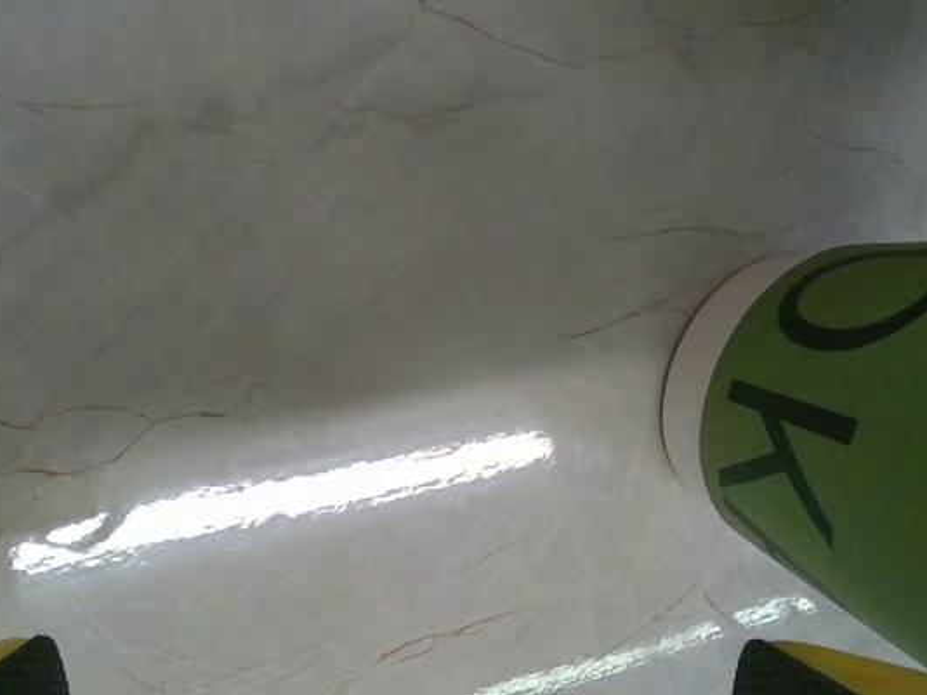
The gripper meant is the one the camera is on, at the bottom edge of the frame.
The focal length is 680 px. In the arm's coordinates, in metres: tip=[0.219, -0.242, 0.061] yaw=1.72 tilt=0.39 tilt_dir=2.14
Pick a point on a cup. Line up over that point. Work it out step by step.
Cup: pixel (858, 452)
Where the gripper would land: (317, 537)
Gap right in the picture ≈ 0.073 m
Gap up in the picture ≈ 0.024 m
Picture right, in the arm's axes = (cos(yaw), sin(yaw)) = (cos(1.72), sin(1.72)) = (-0.149, 0.989)
Picture up, in the arm's axes = (-sin(yaw), cos(yaw)) = (-0.989, -0.149)
Move = gap right * picture right + gap up * picture up = 0.073 * (-0.149, 0.989) + 0.024 * (-0.989, -0.149) = (-0.035, 0.069) m
Target = tip + move = (0.219, -0.242) + (-0.035, 0.069) = (0.184, -0.173) m
Length of the move = sqrt((-0.035)^2 + 0.069^2) = 0.077 m
Lined up to begin with (within 0.02 m)? 0.077 >= 0.02, so no
